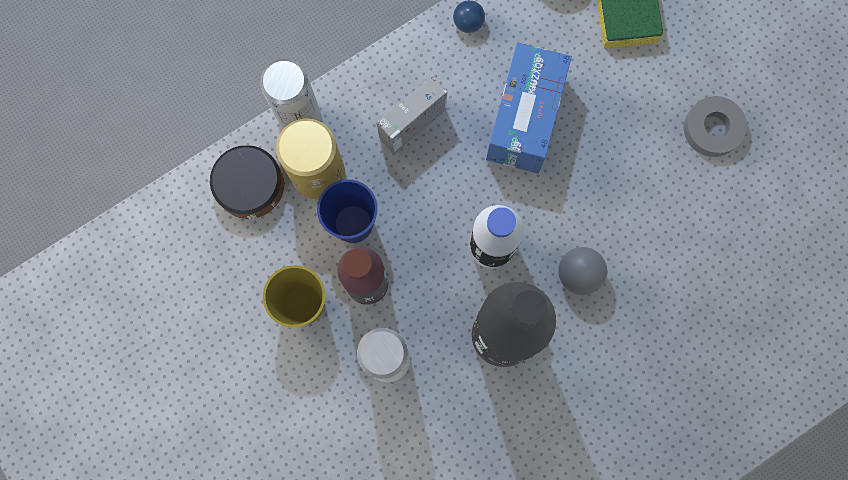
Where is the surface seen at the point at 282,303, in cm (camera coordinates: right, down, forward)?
(-16.7, 7.5, 110.3)

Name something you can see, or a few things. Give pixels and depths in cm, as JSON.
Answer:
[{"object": "ball", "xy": [582, 271], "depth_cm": 106.7}]

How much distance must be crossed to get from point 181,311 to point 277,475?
0.739ft

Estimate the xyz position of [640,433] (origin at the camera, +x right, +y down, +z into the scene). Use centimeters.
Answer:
(25.2, 22.5, 108.9)

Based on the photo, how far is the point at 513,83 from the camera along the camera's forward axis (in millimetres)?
1091

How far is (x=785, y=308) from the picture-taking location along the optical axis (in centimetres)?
111.4

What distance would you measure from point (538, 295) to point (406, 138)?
37.9 centimetres

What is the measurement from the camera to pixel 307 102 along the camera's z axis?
105.9 centimetres

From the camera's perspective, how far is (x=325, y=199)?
106.8cm

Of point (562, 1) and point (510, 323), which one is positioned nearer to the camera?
point (510, 323)

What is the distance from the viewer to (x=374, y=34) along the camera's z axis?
2.13 meters

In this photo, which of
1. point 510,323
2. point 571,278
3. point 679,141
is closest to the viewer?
point 510,323

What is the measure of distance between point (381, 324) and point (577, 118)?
351mm

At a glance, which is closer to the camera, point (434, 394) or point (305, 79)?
point (305, 79)

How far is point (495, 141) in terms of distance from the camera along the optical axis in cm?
107.8

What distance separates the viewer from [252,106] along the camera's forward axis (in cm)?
209.8

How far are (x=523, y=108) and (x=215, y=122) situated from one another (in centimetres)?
116.8

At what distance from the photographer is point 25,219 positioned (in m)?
2.06
